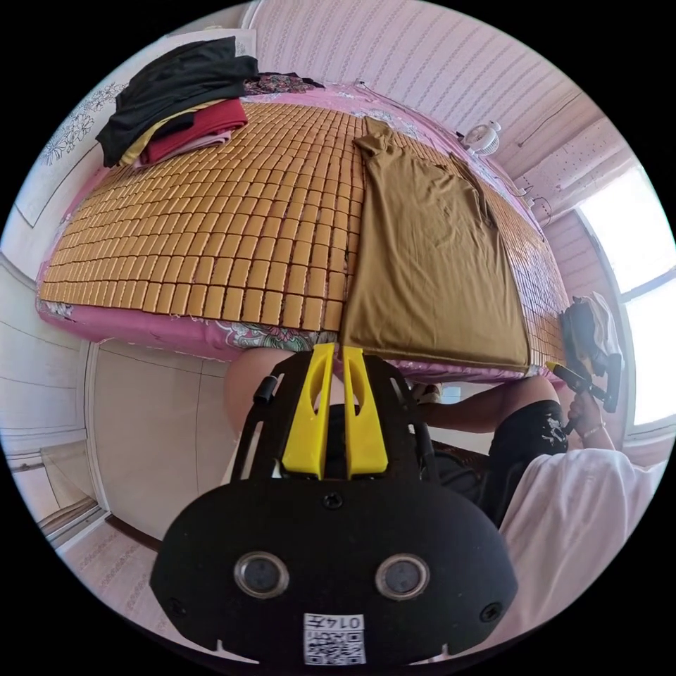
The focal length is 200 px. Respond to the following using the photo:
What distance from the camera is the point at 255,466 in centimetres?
5.7

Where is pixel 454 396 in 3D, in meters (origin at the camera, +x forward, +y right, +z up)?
(1.032, 0.676, -0.301)

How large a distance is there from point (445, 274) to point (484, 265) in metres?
0.196

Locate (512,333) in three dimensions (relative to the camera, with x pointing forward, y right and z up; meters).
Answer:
(0.416, 0.471, 0.031)

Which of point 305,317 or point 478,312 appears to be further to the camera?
point 478,312

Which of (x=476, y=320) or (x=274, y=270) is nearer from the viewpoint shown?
(x=274, y=270)

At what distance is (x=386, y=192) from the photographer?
1.260ft

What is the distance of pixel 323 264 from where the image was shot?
294mm

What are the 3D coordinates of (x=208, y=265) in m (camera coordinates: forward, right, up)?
(0.249, -0.199, 0.121)

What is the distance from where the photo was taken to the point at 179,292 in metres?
0.233

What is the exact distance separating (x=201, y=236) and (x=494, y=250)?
77.0 cm

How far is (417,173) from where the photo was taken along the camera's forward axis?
462mm

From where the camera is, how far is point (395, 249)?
345 mm

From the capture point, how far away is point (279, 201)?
0.993 feet

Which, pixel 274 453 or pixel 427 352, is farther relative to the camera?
pixel 427 352

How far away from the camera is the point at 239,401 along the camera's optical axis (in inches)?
9.66

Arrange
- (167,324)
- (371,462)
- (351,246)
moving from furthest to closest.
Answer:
(351,246) > (167,324) > (371,462)

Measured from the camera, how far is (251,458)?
0.062 m

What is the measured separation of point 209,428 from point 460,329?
96.1cm

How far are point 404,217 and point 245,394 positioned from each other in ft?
1.525

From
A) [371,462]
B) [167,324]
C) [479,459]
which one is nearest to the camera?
[371,462]

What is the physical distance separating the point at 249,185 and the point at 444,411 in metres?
0.991

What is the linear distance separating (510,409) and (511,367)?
0.193 metres
